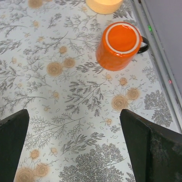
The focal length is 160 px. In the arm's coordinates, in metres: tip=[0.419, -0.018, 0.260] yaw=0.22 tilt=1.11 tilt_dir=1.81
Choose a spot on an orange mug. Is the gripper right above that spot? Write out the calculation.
Orange mug: pixel (119, 45)
Where the gripper would land: (78, 124)
Gap right in the image ≈ 0.087 m
Gap up in the image ≈ 0.156 m
Image right, in the arm's axes = (cos(yaw), sin(yaw)) = (cos(0.22), sin(0.22)) = (0.976, 0.218)
Image up, in the arm's axes = (-sin(yaw), cos(yaw)) = (-0.218, 0.976)
Move = gap right * image right + gap up * image up = 0.087 * (0.976, 0.218) + 0.156 * (-0.218, 0.976) = (0.051, 0.171) m
New position = tip + move = (0.419, -0.018) + (0.051, 0.171) = (0.470, 0.153) m
Length of the move = sqrt(0.051^2 + 0.171^2) = 0.178 m
Lined up (within 0.02 m)? 0.178 >= 0.02, so no
